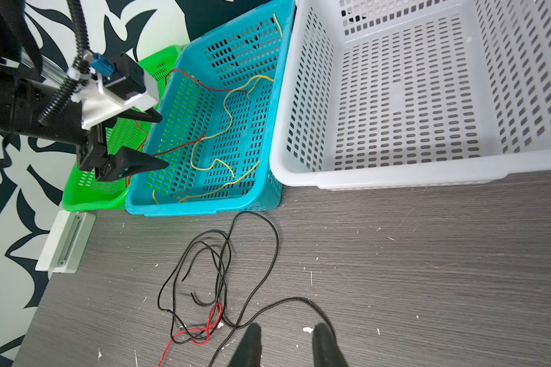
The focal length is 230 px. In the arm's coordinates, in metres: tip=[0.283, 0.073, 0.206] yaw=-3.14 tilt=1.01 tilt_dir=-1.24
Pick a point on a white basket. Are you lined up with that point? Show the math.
White basket: pixel (432, 91)
Spot straight below the gripper: (371, 329)
Offset right in the image: about 0.120 m
Offset up in the image: about 0.270 m
Image right, in the arm's axes = (cos(yaw), sin(yaw)) = (cos(-3.14), sin(-3.14)) = (-1.000, -0.002)
Image up, in the arm's axes = (-sin(yaw), cos(yaw)) = (0.002, -1.000)
Move = offset right * image right + offset up * image up = 0.120 * (-1.000, -0.002) + 0.270 * (0.002, -1.000) = (-0.119, -0.270) m
New position = tip + move = (0.283, 0.073) + (-0.119, -0.270) = (0.164, -0.197) m
Length of the move = sqrt((-0.119)^2 + (-0.270)^2) = 0.295 m
Lined up (within 0.02 m)? 0.295 >= 0.02, so no
